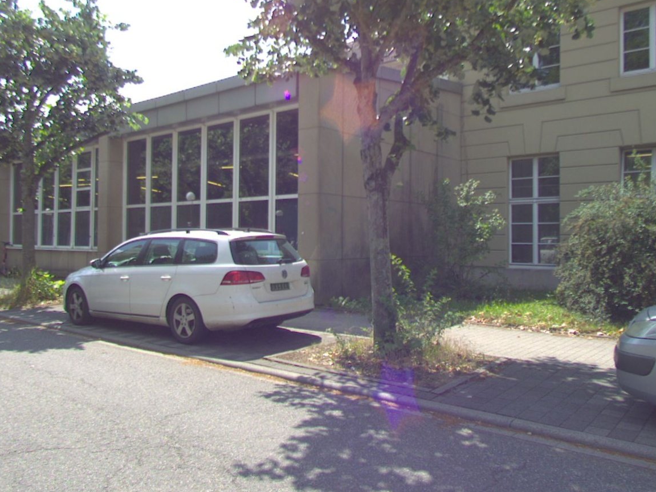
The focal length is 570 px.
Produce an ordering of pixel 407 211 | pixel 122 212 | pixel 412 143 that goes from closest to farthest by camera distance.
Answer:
pixel 412 143, pixel 407 211, pixel 122 212

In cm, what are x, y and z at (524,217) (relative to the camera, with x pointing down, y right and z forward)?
(-84, 585, 1722)

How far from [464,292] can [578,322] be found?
2.89 m

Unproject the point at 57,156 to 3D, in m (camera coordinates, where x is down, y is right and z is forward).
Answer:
(-1.93, -6.00, 12.31)

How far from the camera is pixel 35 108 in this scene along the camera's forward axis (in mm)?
11677

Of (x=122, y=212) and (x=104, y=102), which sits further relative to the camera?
(x=122, y=212)

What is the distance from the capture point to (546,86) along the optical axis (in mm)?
6422

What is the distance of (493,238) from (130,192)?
410 inches

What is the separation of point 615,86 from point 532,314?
6814 millimetres

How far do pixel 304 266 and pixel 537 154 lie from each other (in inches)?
344

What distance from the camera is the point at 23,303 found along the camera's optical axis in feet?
37.9

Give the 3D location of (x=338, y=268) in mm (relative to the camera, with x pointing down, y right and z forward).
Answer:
(424, 210, 11212)

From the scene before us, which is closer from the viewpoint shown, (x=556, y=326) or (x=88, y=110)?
(x=556, y=326)

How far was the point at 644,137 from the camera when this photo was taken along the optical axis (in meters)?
12.7

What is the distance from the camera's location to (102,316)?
8.44 metres

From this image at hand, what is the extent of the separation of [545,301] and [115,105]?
1002 centimetres

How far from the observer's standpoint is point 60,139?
12.4 m

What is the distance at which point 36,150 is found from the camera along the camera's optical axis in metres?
12.3

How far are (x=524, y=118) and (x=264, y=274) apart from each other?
979cm

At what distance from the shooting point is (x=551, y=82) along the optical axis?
6.55m

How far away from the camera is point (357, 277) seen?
38.3ft

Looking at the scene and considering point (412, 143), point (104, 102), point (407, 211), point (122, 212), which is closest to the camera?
point (412, 143)

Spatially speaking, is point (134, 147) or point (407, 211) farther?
point (134, 147)
